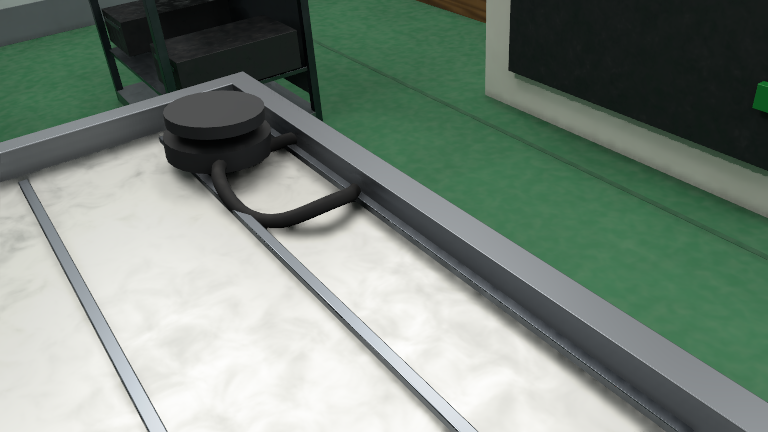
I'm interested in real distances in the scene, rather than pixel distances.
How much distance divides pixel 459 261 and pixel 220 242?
340 millimetres

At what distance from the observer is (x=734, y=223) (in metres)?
2.29

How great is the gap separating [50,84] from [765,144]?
3.44 metres

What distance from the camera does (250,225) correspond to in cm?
98.9

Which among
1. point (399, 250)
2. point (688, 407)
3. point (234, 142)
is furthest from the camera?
point (234, 142)

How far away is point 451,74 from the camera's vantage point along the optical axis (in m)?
3.52

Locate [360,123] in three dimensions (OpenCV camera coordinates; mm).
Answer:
(-105, -414, 3116)

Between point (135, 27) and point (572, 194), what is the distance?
6.792ft

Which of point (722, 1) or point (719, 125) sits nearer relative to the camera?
point (722, 1)

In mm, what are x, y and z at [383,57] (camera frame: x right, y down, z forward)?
(-3, -862, 3788)

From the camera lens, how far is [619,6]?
2447 millimetres

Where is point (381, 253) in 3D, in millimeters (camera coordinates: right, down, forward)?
(-3, 50, 932)

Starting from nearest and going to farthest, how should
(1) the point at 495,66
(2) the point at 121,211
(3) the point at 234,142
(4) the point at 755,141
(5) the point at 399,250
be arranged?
(5) the point at 399,250
(2) the point at 121,211
(3) the point at 234,142
(4) the point at 755,141
(1) the point at 495,66

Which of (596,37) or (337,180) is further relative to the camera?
(596,37)

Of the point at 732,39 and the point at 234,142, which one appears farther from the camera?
the point at 732,39

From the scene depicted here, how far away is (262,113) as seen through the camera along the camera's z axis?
45.47 inches

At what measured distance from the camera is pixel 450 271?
887 millimetres

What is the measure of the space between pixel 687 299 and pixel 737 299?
137 mm

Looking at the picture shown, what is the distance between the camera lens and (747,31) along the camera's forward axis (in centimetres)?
210.1

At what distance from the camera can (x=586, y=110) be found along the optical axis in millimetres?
2793

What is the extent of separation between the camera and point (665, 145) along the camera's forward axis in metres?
2.54

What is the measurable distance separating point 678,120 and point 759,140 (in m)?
0.29

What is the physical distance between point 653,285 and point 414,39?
2.37 meters
